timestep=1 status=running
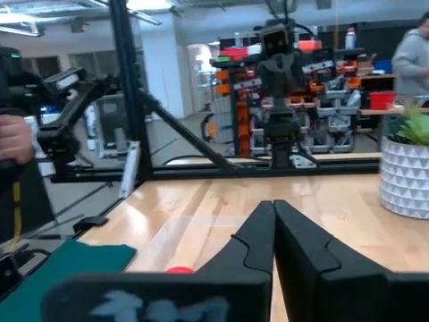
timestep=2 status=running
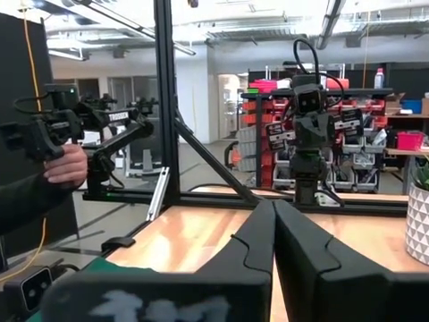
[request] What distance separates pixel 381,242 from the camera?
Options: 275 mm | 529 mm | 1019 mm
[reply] 529 mm
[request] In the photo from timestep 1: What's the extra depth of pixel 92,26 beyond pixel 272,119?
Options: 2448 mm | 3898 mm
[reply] 3898 mm
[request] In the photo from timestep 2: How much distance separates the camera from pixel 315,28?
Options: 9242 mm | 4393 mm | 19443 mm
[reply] 4393 mm
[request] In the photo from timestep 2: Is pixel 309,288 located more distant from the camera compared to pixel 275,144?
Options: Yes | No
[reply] No
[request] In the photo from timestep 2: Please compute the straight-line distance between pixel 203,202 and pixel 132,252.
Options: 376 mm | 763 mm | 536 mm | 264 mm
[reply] 264 mm
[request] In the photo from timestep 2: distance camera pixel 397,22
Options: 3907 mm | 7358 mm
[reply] 3907 mm
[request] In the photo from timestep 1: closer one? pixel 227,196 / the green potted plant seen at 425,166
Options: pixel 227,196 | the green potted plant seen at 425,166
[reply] the green potted plant seen at 425,166
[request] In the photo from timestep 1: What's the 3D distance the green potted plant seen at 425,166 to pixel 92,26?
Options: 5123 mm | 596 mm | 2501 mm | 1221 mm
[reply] 5123 mm
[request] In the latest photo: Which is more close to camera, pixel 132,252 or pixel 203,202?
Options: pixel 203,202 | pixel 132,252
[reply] pixel 132,252
